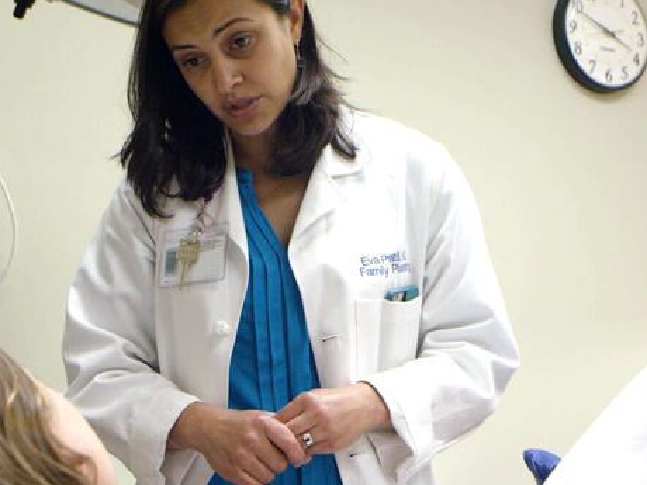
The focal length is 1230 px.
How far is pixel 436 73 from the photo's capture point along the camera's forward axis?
10.6 feet

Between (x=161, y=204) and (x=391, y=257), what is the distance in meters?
0.35

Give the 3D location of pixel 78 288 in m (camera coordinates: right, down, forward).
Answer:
(-0.37, 0.07, 1.83)

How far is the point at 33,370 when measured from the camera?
8.30ft

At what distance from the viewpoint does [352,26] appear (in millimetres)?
3083

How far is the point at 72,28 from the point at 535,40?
4.57ft

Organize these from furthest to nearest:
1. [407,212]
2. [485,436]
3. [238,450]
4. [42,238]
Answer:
1. [485,436]
2. [42,238]
3. [407,212]
4. [238,450]

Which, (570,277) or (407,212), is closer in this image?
(407,212)

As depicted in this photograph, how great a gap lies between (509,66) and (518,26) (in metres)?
0.13

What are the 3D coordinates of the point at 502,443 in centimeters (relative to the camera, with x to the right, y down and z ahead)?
(47, 53, 322)

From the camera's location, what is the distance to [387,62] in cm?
314

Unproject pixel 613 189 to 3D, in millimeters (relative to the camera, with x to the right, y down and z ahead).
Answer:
(845, -155, 3567)

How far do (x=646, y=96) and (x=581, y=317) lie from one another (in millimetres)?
731

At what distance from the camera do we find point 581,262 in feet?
11.4

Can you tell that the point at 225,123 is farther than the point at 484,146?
No

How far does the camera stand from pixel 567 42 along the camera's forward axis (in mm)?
3459

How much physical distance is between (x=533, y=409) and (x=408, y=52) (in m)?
1.01

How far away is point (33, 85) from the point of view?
260cm

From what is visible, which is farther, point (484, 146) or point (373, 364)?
point (484, 146)

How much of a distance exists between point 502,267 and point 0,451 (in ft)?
8.20

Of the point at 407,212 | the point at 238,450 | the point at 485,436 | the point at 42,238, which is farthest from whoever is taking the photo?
the point at 485,436

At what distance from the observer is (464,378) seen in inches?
68.3

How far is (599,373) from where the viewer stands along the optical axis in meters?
3.45
